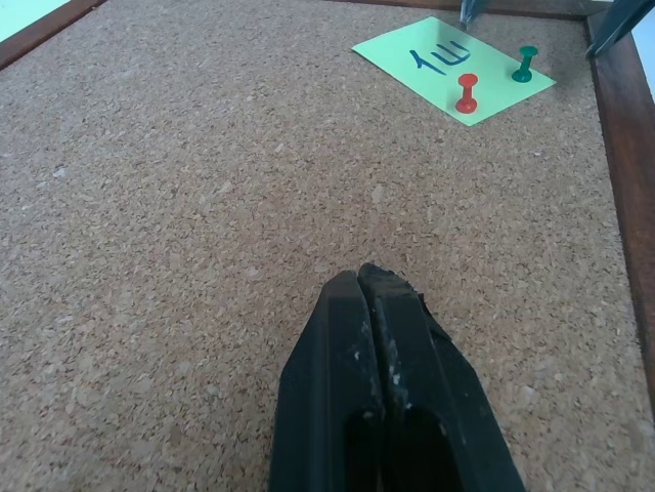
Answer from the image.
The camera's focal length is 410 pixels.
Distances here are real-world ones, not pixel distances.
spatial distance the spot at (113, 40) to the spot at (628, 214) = 23 cm.
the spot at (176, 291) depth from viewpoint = 11 cm.
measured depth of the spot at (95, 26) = 21 cm.
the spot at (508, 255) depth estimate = 11 cm.
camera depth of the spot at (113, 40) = 20 cm.
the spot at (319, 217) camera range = 12 cm.
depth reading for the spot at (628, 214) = 11 cm.
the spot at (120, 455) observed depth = 8 cm.
